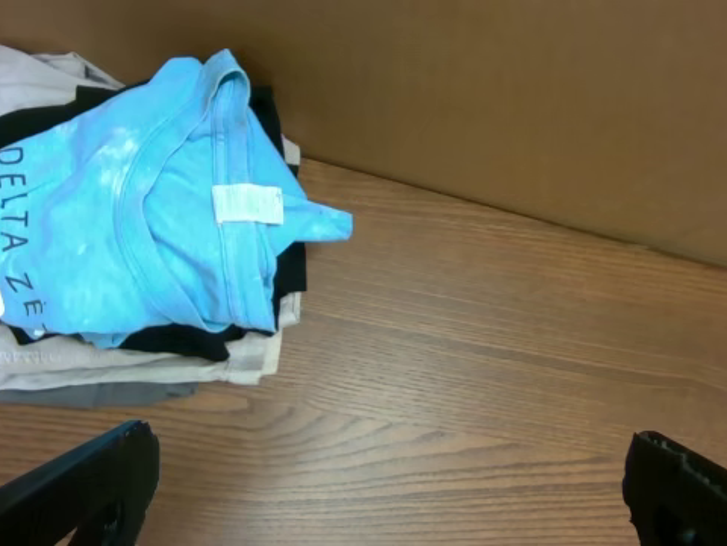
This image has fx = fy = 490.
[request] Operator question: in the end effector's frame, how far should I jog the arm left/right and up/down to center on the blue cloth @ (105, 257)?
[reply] 7.0 in to the left and 2.0 in down.
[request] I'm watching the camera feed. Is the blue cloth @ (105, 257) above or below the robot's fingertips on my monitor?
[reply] Above.
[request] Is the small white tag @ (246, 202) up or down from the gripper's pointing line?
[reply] Down.
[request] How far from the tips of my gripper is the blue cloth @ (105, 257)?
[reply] ~10.8 in.
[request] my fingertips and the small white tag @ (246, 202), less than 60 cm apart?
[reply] Yes.
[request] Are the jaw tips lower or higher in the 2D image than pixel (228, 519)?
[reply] Higher.
